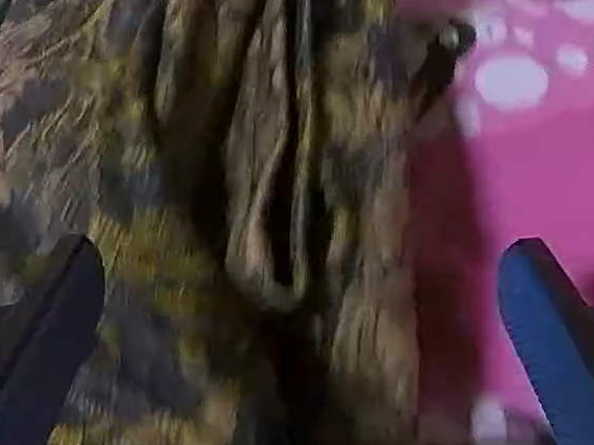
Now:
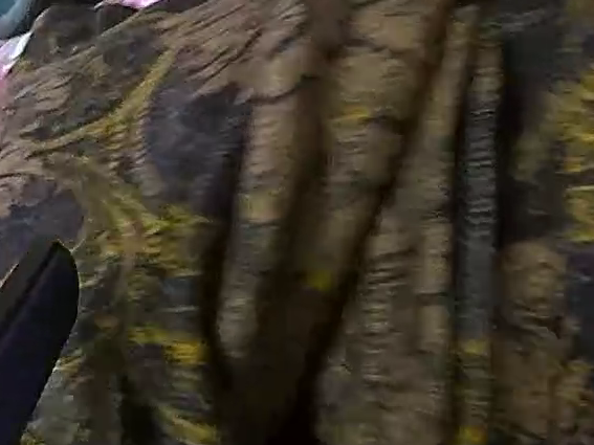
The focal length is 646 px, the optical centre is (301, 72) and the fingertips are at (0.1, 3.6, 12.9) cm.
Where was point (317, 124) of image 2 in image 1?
out of view
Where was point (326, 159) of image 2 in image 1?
[214, 3]
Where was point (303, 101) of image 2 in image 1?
out of view
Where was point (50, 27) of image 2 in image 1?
out of view
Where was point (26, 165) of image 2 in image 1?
[24, 75]
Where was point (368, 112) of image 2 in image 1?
out of view
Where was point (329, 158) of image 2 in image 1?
[216, 1]
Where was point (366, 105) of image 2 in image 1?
out of view
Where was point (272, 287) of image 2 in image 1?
[185, 77]
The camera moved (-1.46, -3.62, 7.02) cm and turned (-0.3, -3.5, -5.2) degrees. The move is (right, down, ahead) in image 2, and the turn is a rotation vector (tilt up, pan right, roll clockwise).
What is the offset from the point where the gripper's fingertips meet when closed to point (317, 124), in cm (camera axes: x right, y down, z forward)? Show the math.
In image 1: out of view, so can't triangulate
Depth ≈ 11.2 cm
Right of the camera = (x - centre x) · depth / focal length = (317 - 301) · 11.2 / 646 = 0.3 cm
Down from the camera = (y - centre y) · depth / focal length = (124 - 72) · 11.2 / 646 = 0.9 cm
From the fingertips = (right, down, depth) - fingertips = (0.3, 0.9, 11.2) - (0.1, 3.6, 12.9) = (0.2, -2.7, -1.7) cm
Between the fingers? no
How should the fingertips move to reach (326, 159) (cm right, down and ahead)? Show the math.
In image 1: (214, 3)
Lens distortion: small
Corrected for the turn = (214, 3) rotated by (0.3, 3.5, 5.2) degrees = (261, -6)
Shift in y = -6 - 159 = -165 px
Pixels from centre = -6 - 72 = -78 px
Depth = (focal length · move down - pixels from centre · move ahead) / shift = (646 · (-3.62) - (-78) · 7.02) / (-165) = (-2338.52 - (-547.56)) / (-165) = -1790.96 / (-165) = 10.9 cm
Right of the camera = (x - centre x) · depth / focal length = (326 - 301) · 10.9 / 646 = 0.4 cm
Down from the camera = (y - centre y) · depth / focal length = (159 - 72) · 10.9 / 646 = 1.5 cm
From the fingertips = (right, down, depth) - fingertips = (0.4, 1.5, 10.9) - (0.1, 3.6, 12.9) = (0.3, -2.1, -2.0) cm
Between the fingers? no
